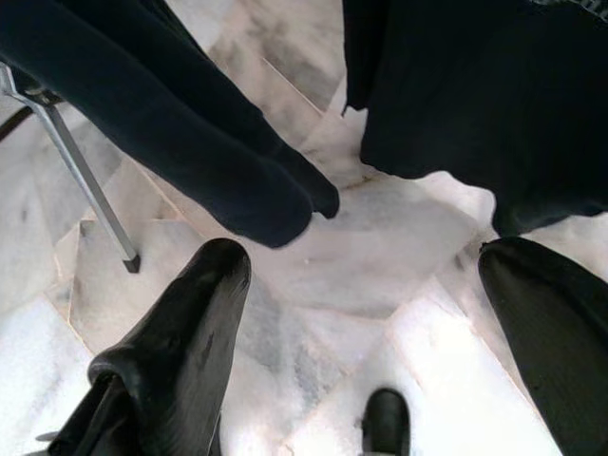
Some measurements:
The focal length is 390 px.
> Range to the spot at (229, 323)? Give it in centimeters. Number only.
8.5
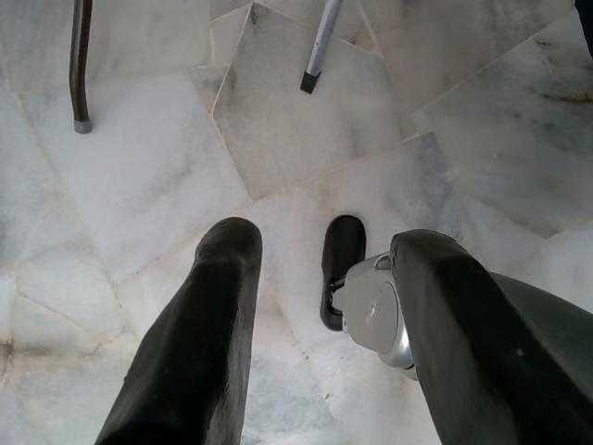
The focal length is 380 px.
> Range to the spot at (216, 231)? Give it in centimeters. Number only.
9.2
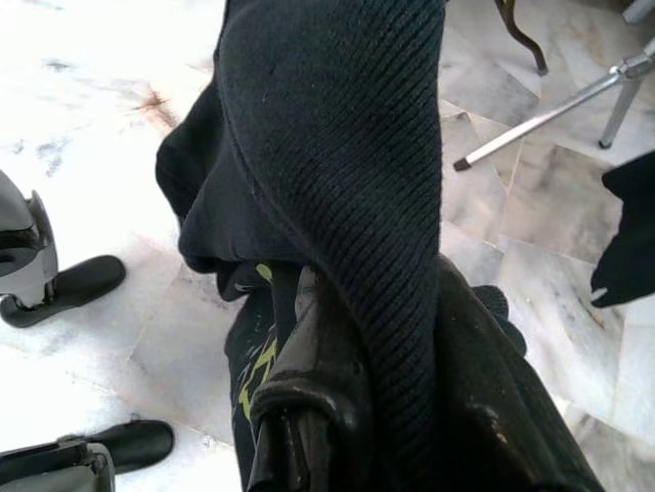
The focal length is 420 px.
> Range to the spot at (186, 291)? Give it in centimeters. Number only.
75.7
